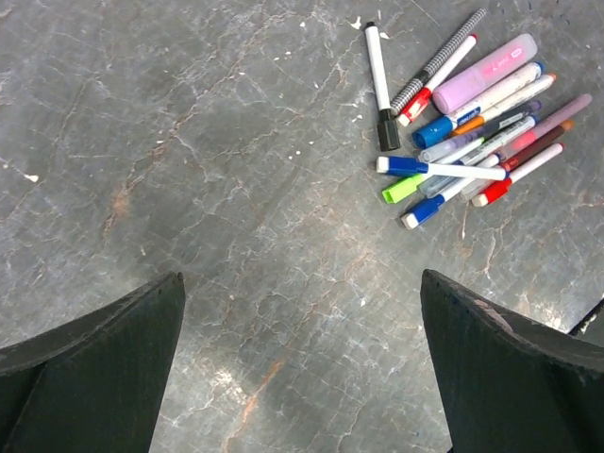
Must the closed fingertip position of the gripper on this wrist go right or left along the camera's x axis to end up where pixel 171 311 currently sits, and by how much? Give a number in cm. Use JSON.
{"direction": "left", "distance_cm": 4.2}

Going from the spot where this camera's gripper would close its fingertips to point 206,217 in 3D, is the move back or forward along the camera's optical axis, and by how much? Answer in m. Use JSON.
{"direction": "forward", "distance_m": 0.152}

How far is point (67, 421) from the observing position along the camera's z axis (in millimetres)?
76

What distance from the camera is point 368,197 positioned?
33.5 centimetres

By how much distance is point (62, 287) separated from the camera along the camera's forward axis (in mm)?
277

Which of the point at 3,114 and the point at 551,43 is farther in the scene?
the point at 551,43

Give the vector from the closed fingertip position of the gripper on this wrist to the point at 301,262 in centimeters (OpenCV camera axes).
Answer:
(0.0, 1.0, 17.2)

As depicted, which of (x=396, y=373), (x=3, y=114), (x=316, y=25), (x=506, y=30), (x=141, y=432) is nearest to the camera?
(x=141, y=432)

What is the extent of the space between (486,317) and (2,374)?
9.6 cm

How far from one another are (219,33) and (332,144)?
11.8 cm

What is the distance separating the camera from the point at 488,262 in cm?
36.6

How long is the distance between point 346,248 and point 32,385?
10.88 inches

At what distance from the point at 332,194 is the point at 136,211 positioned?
147mm

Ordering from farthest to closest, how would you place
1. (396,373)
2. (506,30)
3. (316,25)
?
(506,30), (396,373), (316,25)

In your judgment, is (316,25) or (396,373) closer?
(316,25)

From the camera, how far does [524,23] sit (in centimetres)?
37.5

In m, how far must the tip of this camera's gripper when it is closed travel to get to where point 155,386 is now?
0.06

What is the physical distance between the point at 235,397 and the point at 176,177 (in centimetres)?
17.0

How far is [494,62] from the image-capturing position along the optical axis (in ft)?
1.14

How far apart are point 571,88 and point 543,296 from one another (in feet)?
0.67

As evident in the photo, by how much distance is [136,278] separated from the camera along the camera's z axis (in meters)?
0.29

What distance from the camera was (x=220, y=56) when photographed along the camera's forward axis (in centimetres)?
30.3

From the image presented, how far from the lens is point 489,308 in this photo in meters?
0.10

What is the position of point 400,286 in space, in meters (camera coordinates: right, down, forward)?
(0.083, 0.051, 0.344)

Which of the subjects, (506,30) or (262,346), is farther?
(506,30)

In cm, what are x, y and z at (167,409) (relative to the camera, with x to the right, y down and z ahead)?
(-9.8, 13.3, 29.6)

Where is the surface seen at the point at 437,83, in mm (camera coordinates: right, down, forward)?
(113, -120, 339)
